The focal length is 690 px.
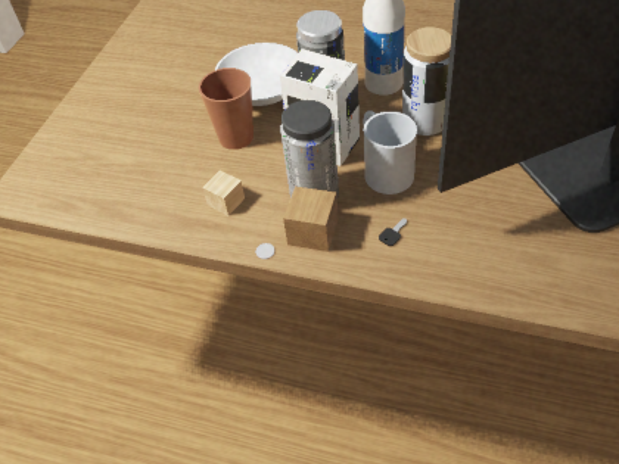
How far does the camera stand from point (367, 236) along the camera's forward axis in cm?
89.3

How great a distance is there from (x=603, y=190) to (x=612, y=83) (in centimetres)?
16.5

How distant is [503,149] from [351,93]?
8.88 inches

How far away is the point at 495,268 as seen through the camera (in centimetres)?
84.7

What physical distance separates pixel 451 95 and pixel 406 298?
263 mm

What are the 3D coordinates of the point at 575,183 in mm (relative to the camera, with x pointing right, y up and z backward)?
(353, 65, -909)

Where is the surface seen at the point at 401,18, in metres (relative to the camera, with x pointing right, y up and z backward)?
(0.131, 0.304, -0.965)

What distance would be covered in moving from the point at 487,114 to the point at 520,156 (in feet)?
0.365

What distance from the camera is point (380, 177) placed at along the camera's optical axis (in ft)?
2.995

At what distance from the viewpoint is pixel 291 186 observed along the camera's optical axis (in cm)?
90.3

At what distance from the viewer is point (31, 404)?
1.465 meters

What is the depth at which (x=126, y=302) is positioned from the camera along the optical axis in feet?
5.262

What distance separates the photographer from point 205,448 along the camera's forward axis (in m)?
1.378

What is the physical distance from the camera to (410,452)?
1340 mm
